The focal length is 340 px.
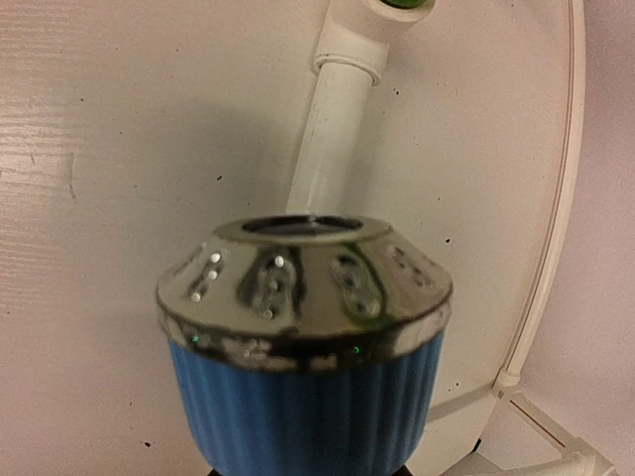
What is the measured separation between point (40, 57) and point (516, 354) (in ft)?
1.83

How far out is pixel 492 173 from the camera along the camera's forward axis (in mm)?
273

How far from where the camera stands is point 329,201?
0.535 ft

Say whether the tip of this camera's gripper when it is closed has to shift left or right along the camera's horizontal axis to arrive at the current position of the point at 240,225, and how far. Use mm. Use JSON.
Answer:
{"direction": "left", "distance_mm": 34}

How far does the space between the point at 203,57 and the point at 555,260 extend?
19.06 inches

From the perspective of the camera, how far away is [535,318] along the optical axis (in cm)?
39.6

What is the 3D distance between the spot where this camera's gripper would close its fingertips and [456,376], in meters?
0.30

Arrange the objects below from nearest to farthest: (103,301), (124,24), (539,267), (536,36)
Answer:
(124,24)
(103,301)
(536,36)
(539,267)

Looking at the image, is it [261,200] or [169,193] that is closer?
[169,193]

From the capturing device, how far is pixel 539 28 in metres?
0.29

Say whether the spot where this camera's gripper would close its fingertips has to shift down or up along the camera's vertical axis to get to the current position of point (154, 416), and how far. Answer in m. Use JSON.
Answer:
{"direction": "down", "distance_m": 0.043}

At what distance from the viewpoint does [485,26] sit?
22.8cm

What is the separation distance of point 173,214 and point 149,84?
0.183 feet

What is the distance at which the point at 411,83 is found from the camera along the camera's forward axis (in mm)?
194

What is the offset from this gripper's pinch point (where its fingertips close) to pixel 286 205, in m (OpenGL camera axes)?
(-0.014, 0.067, -0.073)

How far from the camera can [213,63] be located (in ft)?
0.43

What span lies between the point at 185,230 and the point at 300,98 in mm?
82

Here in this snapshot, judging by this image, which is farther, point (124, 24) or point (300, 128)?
point (300, 128)

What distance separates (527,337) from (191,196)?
0.46 meters

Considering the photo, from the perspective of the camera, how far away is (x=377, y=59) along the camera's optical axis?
0.461 feet

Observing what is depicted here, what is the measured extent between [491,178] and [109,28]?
298 millimetres

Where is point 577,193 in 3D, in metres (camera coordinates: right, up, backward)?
(0.426, 0.072, -0.425)

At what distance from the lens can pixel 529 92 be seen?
0.29 metres

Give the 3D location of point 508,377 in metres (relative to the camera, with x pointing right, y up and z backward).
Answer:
(0.282, -0.197, -0.403)

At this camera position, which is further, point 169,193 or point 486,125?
point 486,125

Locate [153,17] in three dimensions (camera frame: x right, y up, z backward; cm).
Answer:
(-6.4, 9.1, -11.0)

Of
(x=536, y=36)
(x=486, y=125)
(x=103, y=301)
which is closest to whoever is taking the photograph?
(x=103, y=301)
